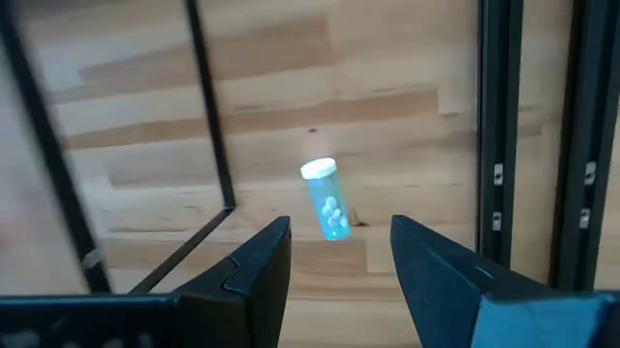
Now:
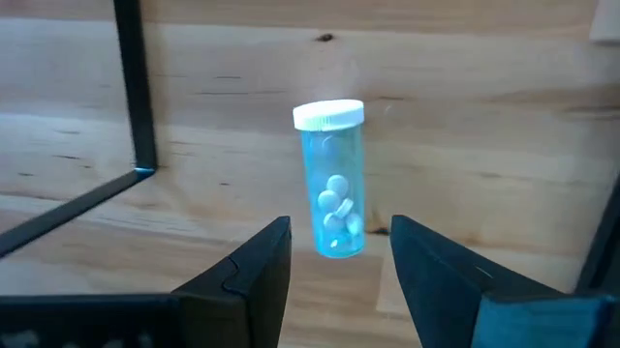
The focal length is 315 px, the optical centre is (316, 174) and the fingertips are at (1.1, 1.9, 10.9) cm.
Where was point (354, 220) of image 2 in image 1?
[342, 220]
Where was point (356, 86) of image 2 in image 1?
[331, 150]
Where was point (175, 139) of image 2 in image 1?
[243, 189]
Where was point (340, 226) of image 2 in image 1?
[336, 224]
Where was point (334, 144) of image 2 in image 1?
[325, 181]
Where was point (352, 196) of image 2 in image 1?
[339, 207]
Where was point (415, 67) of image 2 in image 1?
[359, 137]
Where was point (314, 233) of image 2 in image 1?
[322, 230]
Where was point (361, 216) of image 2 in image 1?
[346, 217]
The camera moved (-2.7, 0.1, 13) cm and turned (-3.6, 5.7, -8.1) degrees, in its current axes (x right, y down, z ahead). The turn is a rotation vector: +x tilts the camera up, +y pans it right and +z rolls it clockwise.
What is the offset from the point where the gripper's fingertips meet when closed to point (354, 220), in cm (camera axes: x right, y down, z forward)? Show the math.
In image 1: (342, 220)
Lens distortion: small
Without the rotation = (342, 220) rotated by (3.6, -5.7, 8.1) degrees = (305, 201)
Shift in x = 305 − 354 = -49 px
Pixels from centre = 305 − 316 = -11 px
Depth = (focal length × move right − pixels from centre × move ahead) / shift = (315 × (-2.7) − (-11) × 13) / (-49) = (-850.5 − (-143)) / (-49) = -707.5 / (-49) = 14.4 cm
Right of the camera = (x − centre x) × depth / focal length = (354 − 316) × 14.4 / 315 = 1.7 cm
Down from the camera = (y − centre y) × depth / focal length = (220 − 174) × 14.4 / 315 = 2.1 cm
Offset = (right, down, depth) − fingertips = (1.7, 2.1, 14.4) − (1.1, 1.9, 10.9) = (0.6, 0.2, 3.5) cm
Between the fingers? no
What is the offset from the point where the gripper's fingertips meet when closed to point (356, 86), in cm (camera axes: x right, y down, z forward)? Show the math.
In image 1: (331, 150)
Lens distortion: small
Without the rotation = (331, 150) rotated by (3.6, -5.7, 8.1) degrees = (304, 130)
Shift in x = 304 − 356 = -52 px
Pixels from centre = 304 − 316 = -12 px
Depth = (focal length × move right − pixels from centre × move ahead) / shift = (315 × (-2.7) − (-12) × 13) / (-52) = (-850.5 − (-156)) / (-52) = -694.5 / (-52) = 13.4 cm
Right of the camera = (x − centre x) × depth / focal length = (356 − 316) × 13.4 / 315 = 1.7 cm
Down from the camera = (y − centre y) × depth / focal length = (86 − 174) × 13.4 / 315 = -3.7 cm
Offset = (right, down, depth) − fingertips = (1.7, -3.7, 13.4) − (1.1, 1.9, 10.9) = (0.6, -5.6, 2.5) cm
Between the fingers? no
